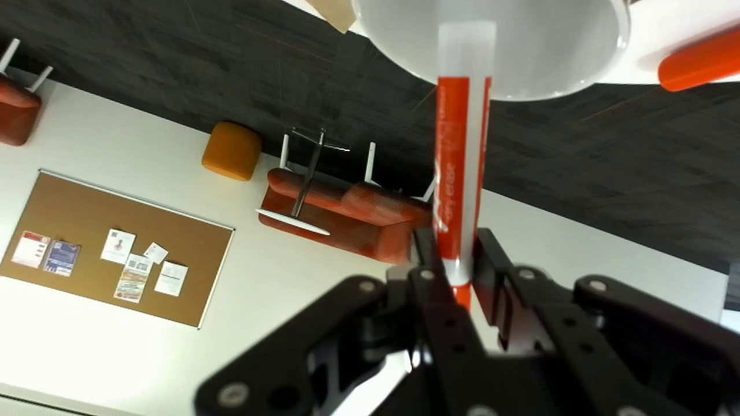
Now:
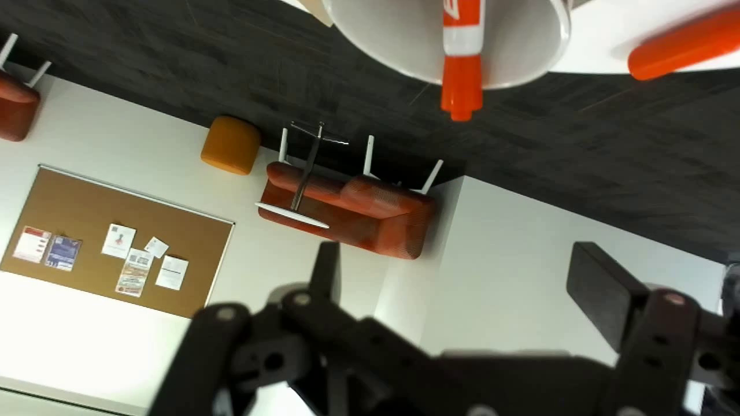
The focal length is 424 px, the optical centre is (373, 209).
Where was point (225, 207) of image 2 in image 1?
[225, 213]
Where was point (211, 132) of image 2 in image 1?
[212, 138]
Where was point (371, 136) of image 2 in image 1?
[372, 143]
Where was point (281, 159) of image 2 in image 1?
[282, 166]
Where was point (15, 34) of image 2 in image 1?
[17, 39]
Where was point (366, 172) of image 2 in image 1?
[368, 179]
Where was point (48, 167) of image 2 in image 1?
[49, 172]
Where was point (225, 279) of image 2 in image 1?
[224, 285]
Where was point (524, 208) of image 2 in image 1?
[525, 216]
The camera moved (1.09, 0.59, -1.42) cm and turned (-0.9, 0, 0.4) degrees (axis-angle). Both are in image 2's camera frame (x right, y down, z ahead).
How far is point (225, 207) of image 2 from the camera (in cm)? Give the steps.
Same point in image 1: (225, 213)
Lens distortion: small
Without the rotation = (225, 213) rotated by (0.9, 0, -0.4) degrees = (225, 207)
Disparity in x = 225 − 225 = 0 px, too small to triangulate
Depth ≈ 475.9 cm
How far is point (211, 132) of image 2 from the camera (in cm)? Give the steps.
Same point in image 1: (212, 138)
Lens distortion: small
Without the rotation = (212, 138) rotated by (0.9, 0, -0.4) degrees = (211, 132)
Disparity in x = 211 − 211 = 0 px, too small to triangulate
Depth ≈ 449.1 cm
